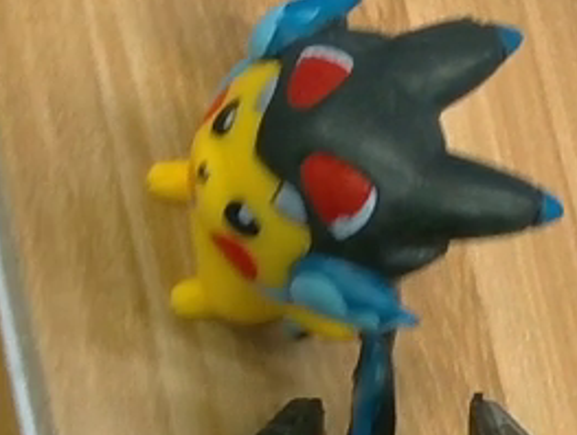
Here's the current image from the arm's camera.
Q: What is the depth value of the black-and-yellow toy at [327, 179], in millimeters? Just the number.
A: 108
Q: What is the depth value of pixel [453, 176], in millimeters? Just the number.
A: 108
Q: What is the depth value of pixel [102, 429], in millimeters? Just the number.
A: 137
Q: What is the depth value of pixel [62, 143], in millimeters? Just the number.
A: 145
